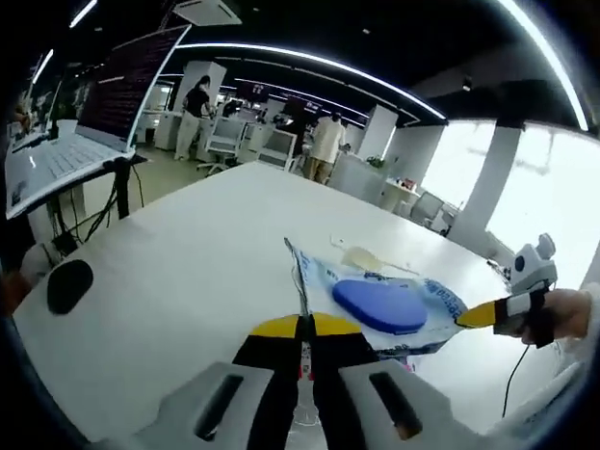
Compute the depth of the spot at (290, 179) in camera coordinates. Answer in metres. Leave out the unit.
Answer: 0.948
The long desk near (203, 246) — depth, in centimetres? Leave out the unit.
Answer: 34.6
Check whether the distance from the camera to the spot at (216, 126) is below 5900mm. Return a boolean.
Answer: true
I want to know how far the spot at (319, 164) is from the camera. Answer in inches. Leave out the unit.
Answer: 106.9
